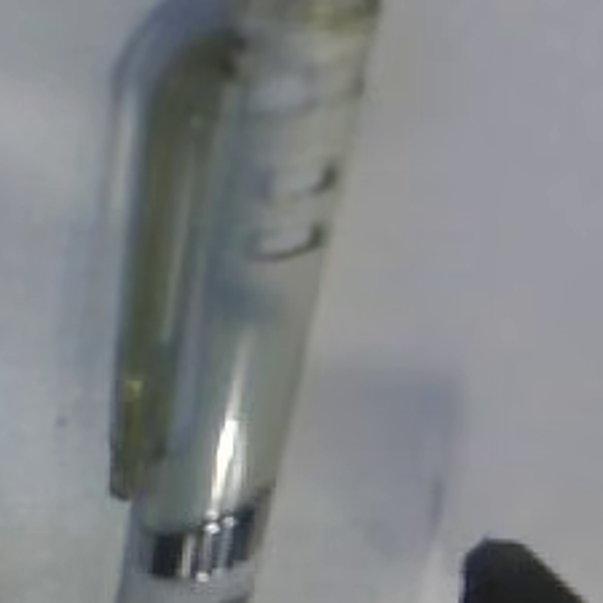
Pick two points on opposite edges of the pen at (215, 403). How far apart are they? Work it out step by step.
True size ≈ 1.5 cm
Edge pixels: (116, 382), (289, 419)
Size in pixels = √((289 - 116)² + (419 - 382)²) = 177 px
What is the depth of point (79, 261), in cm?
10.9
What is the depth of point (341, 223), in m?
0.109
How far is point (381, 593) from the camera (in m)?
0.129
